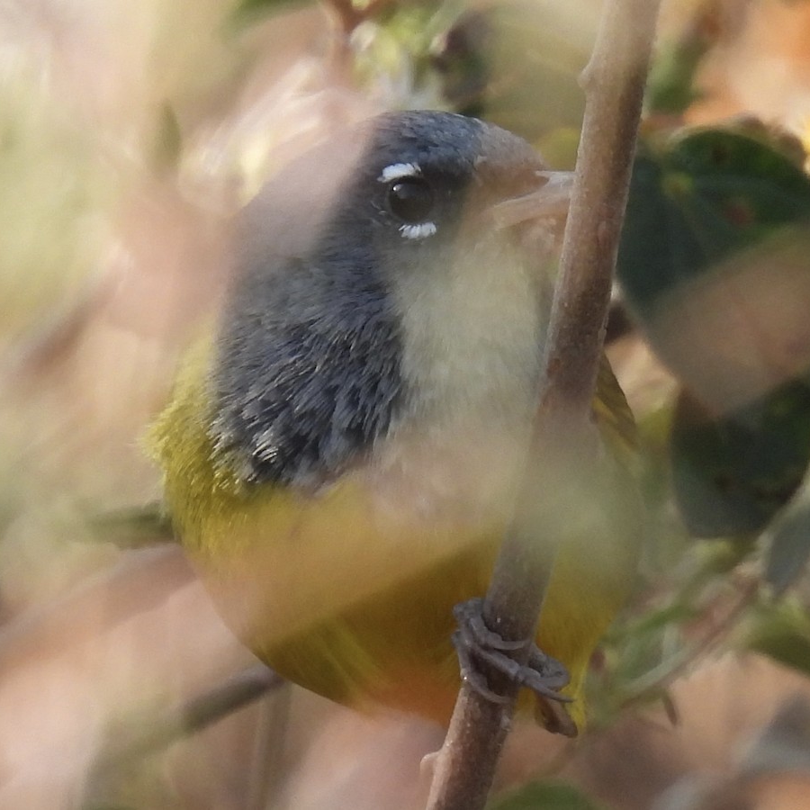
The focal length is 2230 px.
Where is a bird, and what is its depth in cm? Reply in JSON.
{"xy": [389, 421], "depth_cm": 24.6}
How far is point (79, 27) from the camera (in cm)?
29.7
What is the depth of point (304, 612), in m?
0.25
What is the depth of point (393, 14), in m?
0.28
